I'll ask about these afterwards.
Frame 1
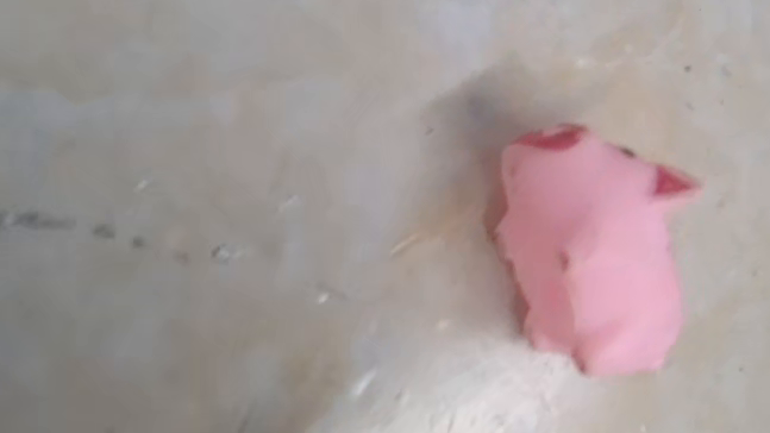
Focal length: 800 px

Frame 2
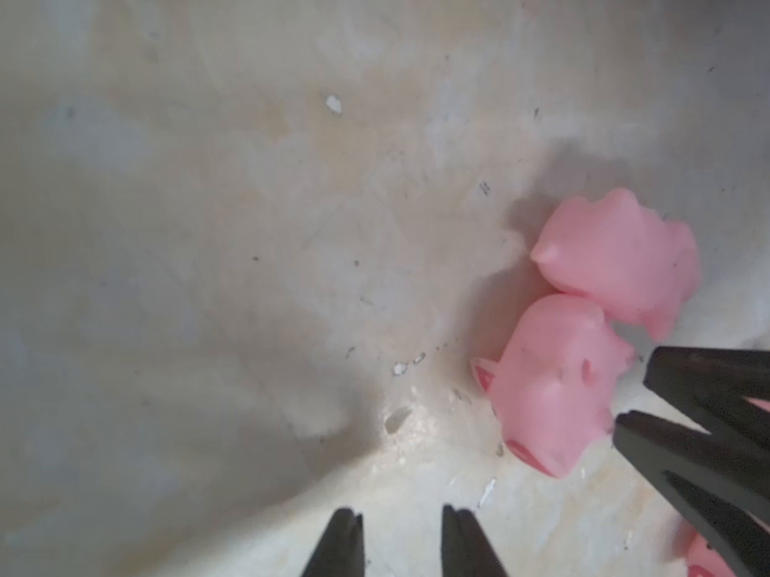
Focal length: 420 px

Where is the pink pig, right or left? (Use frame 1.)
right
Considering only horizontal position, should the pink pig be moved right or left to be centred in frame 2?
left
